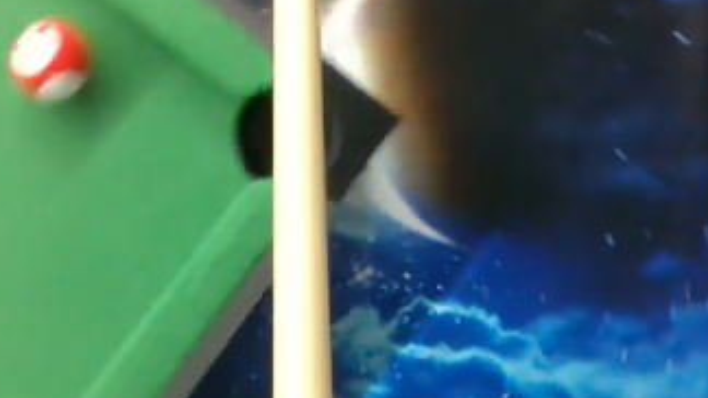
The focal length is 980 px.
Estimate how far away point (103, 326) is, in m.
0.342
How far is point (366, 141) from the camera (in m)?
0.343
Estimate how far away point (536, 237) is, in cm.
42.9
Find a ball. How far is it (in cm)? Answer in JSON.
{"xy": [49, 55], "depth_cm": 31.8}
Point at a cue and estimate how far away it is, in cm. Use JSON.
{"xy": [302, 368], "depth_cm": 16.9}
